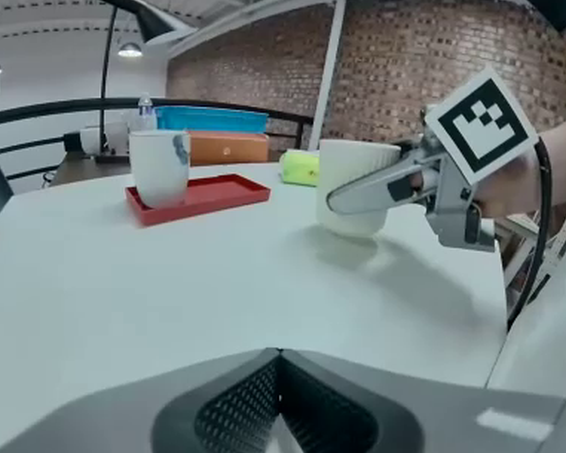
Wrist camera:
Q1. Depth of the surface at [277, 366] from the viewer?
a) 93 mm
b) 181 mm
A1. a

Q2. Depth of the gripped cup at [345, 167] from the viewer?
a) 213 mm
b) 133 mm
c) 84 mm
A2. a

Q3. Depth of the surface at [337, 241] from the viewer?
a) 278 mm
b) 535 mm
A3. a

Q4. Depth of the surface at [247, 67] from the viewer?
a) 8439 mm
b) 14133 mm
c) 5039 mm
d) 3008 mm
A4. d

